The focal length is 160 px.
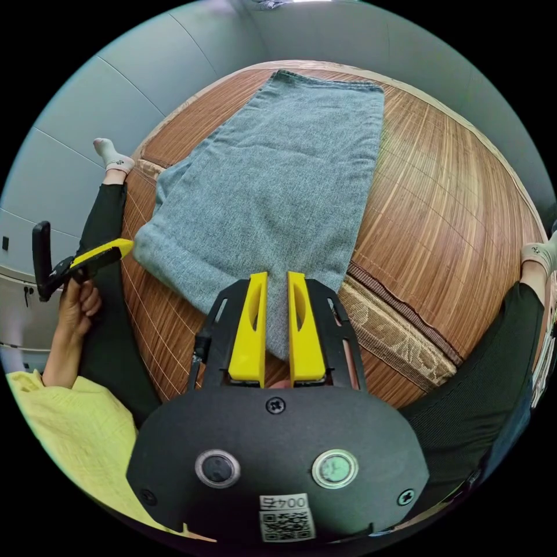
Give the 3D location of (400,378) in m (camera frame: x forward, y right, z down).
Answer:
(0.122, 0.128, 0.101)

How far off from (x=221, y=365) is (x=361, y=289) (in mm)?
137

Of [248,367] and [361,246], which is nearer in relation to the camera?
[248,367]

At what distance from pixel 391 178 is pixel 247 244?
19.7 cm

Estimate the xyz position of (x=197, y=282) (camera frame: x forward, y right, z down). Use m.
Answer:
(0.163, -0.088, 0.001)

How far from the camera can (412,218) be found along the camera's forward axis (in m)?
0.138

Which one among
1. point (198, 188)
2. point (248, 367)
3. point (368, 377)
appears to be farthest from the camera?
point (198, 188)

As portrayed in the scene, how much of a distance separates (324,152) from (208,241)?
18.0 centimetres

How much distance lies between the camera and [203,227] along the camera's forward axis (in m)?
0.175

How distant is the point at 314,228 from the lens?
0.148 meters

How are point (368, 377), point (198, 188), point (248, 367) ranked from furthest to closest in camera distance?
point (198, 188) > point (368, 377) > point (248, 367)

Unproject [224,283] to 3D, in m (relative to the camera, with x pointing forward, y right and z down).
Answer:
(0.160, -0.055, 0.001)

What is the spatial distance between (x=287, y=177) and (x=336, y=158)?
0.220ft

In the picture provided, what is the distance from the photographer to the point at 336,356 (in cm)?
6.5

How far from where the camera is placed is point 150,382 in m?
0.201

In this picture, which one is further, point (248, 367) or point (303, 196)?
point (303, 196)

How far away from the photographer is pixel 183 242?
178mm

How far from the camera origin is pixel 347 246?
0.136 m

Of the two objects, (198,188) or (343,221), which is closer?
(343,221)

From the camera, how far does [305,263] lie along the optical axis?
0.149 metres

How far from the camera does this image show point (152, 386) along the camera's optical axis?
20.1 centimetres

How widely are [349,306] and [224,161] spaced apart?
25.4 cm

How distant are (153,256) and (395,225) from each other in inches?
11.57
